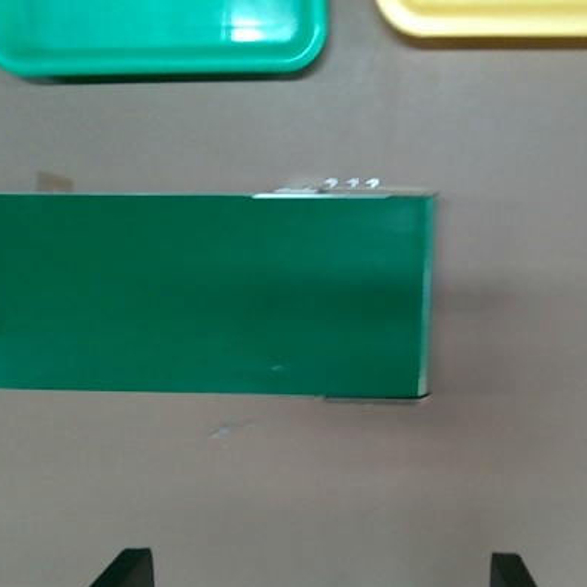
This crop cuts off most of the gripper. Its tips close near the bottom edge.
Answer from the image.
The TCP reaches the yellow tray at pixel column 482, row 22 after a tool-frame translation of 0.096 meters to the right, 0.267 meters up and 0.270 meters forward.
